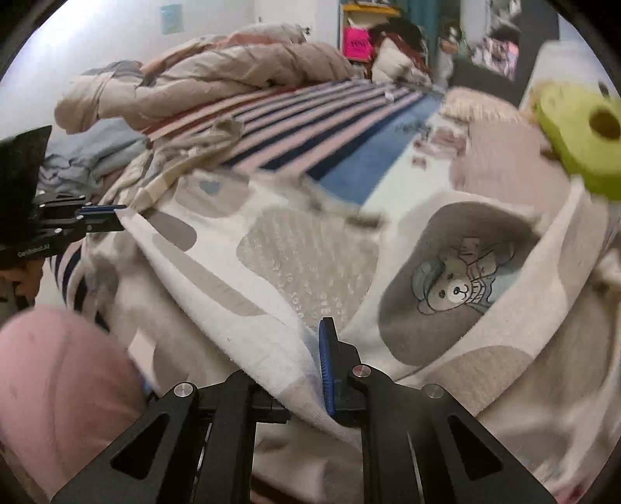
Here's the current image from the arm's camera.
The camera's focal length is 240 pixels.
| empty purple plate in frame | no |
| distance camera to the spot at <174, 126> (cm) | 51.2 |
